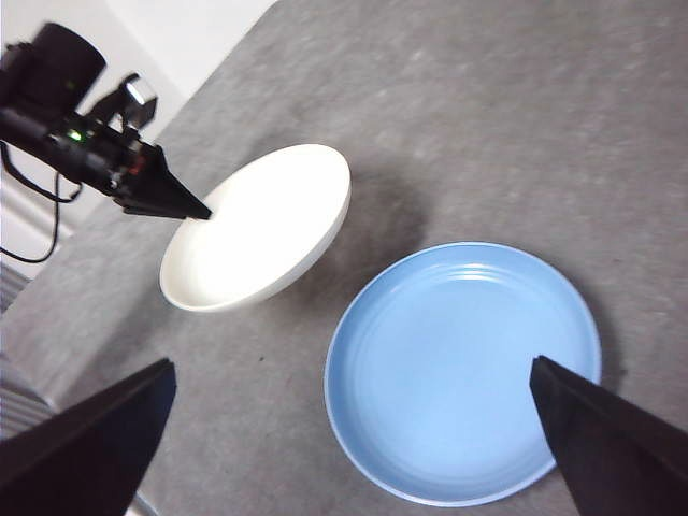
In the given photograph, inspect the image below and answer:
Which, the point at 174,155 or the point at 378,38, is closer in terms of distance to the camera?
the point at 378,38

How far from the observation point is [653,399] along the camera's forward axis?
303 mm

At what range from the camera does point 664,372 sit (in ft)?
1.01

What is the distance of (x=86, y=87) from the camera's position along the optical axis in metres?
0.41

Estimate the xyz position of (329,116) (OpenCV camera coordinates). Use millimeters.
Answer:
(-30, -182, 630)

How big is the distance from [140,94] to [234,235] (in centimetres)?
15.1

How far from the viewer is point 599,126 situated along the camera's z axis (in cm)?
43.5

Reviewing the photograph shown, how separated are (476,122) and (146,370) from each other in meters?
0.46

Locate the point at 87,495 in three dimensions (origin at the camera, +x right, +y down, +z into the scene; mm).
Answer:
(-49, 44, 90)

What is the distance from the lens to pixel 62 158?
0.40 m

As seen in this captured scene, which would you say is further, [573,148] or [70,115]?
[573,148]

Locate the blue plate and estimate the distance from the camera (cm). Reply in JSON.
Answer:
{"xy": [462, 371], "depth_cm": 35.8}

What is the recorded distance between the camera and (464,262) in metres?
0.40

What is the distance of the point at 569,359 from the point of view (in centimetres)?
32.8

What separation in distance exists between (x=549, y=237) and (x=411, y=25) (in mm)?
412

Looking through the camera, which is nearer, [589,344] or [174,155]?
[589,344]

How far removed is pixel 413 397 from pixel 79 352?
430 mm

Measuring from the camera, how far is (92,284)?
64.8cm

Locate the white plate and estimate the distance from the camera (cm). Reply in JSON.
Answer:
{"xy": [258, 227], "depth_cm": 47.8}
